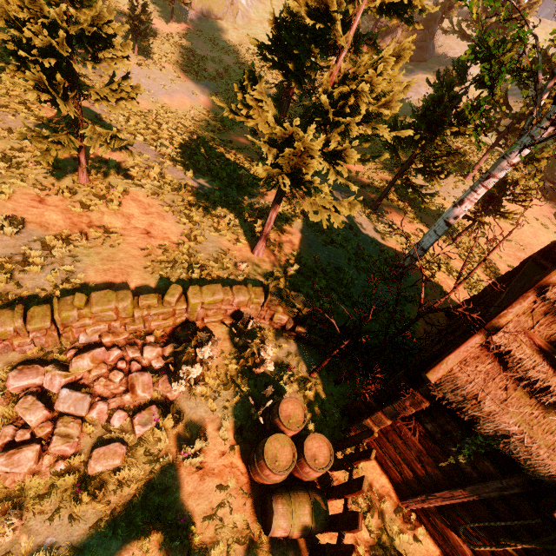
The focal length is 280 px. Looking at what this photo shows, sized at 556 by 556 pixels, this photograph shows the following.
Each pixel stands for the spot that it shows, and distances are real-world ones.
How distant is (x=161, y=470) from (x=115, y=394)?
1.64 metres

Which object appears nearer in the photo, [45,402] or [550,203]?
[45,402]

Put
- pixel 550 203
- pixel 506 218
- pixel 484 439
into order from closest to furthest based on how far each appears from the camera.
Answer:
1. pixel 484 439
2. pixel 506 218
3. pixel 550 203

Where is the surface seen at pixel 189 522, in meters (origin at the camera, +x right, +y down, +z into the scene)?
(-1.47, 4.07, 4.62)

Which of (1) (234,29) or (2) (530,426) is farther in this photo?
(1) (234,29)

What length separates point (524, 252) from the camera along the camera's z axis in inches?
804

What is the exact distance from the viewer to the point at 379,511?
5.94m

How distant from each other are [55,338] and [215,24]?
3889 centimetres

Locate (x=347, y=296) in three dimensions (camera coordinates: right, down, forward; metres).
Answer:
(2.57, 0.69, 10.21)

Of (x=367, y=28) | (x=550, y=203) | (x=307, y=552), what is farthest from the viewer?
(x=367, y=28)

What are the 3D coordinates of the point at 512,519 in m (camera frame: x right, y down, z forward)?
(3.93, 4.06, 4.67)

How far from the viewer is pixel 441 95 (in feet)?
39.0

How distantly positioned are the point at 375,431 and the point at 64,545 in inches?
218

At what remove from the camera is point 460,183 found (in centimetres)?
2356

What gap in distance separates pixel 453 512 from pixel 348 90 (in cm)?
853

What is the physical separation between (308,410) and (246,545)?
108 inches

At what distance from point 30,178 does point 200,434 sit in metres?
9.14

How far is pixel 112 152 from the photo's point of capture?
1125 cm

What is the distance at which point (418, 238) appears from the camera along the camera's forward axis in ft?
53.7

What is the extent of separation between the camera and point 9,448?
4.34 m

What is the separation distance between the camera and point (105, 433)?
5.01 meters

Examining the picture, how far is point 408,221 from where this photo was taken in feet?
58.2
